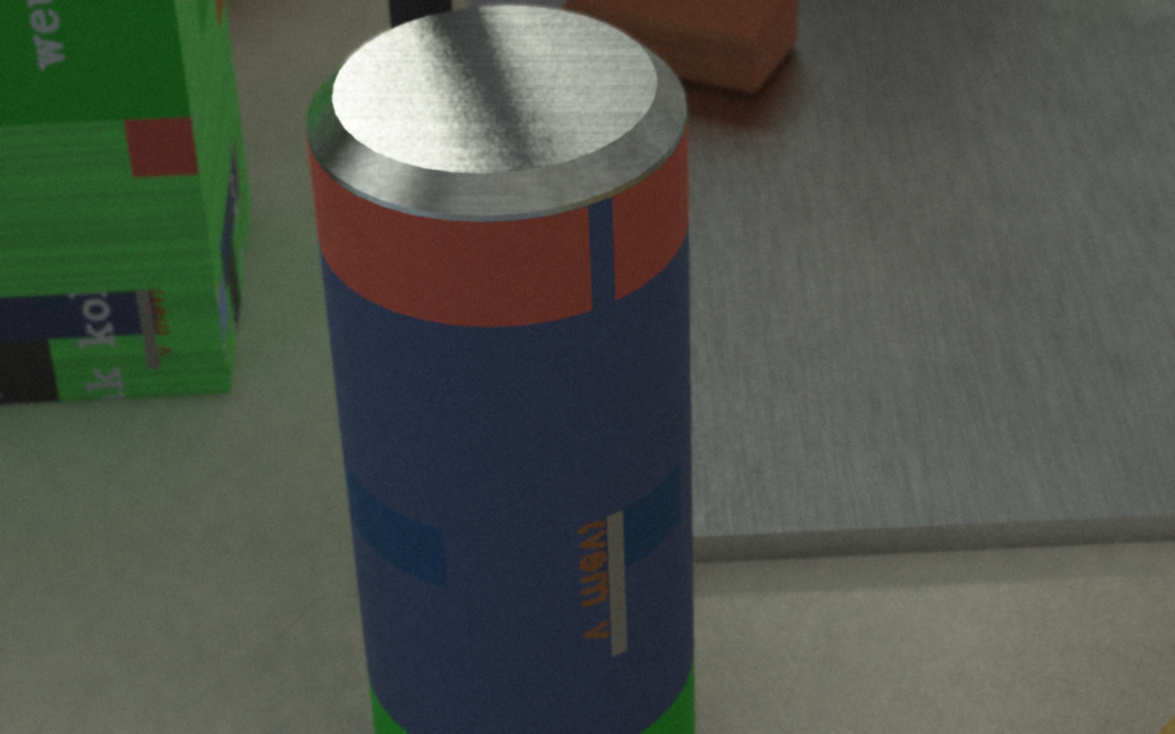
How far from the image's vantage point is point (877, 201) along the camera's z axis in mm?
572

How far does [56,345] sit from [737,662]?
15.4cm

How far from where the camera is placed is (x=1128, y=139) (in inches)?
23.15

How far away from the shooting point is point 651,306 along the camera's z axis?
37.0 centimetres

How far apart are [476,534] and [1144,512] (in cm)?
15.7

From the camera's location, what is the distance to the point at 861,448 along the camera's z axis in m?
0.504

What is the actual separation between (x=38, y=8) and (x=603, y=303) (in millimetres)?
165

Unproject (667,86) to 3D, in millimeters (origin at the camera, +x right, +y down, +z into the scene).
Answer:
(11, -39, 369)

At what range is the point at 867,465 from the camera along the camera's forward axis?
0.500 m

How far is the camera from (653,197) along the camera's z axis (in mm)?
360

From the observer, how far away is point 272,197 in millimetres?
593

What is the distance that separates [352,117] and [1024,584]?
0.587 ft

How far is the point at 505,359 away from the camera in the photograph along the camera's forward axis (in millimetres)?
363

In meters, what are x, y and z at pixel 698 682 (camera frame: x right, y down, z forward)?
(0.019, 0.055, 0.464)

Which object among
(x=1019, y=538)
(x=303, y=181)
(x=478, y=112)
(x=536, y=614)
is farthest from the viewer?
(x=303, y=181)

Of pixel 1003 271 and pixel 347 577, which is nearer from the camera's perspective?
pixel 347 577

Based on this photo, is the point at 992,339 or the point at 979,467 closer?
the point at 979,467
